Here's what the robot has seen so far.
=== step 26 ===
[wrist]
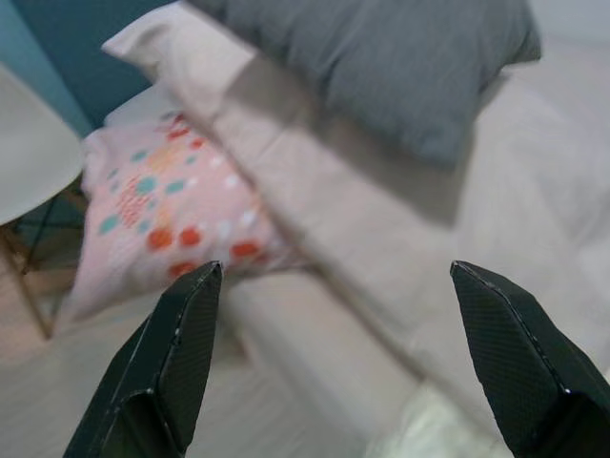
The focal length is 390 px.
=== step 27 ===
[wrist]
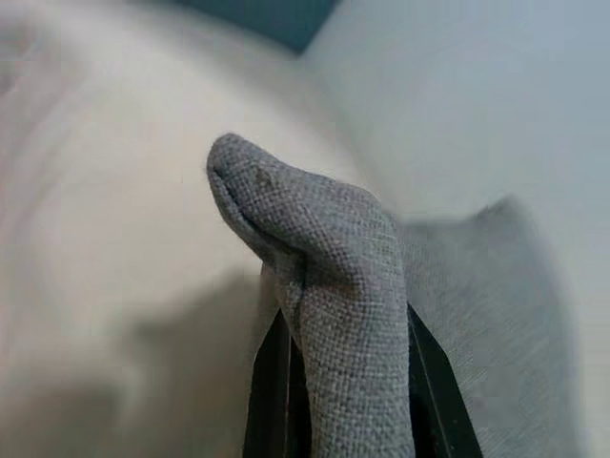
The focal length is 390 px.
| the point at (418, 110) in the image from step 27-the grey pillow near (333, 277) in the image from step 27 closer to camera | the grey pillow near (333, 277) in the image from step 27 |
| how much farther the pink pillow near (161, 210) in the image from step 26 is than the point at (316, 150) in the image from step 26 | 12.4 cm |
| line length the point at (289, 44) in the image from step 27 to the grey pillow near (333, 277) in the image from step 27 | 98.6 cm |
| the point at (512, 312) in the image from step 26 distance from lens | 8.3 cm |
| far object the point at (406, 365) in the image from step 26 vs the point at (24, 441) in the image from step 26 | the point at (24, 441) in the image from step 26 |
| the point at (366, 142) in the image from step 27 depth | 84.3 cm |
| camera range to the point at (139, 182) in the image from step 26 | 57.0 cm |
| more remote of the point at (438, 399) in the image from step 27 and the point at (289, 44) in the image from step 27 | the point at (289, 44) in the image from step 27 |
